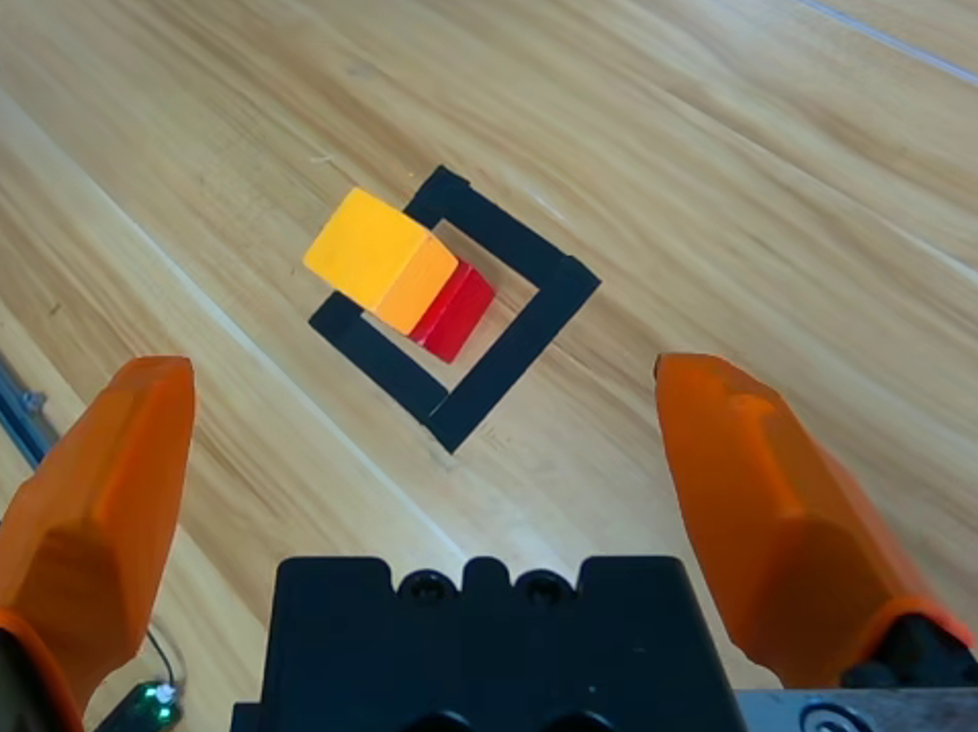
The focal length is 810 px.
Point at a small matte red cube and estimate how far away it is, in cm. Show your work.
Location: (457, 311)
Edges: (429, 351), (480, 277)
Size in pixels = √((480 - 429)² + (351 - 277)²) = 90 px
Real size ≈ 3.9 cm
Depth = focal length · real size / size in pixels = 810 · 3.9 / 90 = 35.1 cm
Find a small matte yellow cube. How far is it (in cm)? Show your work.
Location: (375, 254)
Edges: (328, 221), (435, 296)
Size in pixels = √((435 - 328)² + (296 - 221)²) = 131 px
Real size ≈ 5.3 cm
Depth = focal length · real size / size in pixels = 810 · 5.3 / 131 = 32.8 cm
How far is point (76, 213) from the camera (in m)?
0.480
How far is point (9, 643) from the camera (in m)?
0.085
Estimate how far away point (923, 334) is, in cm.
30.6
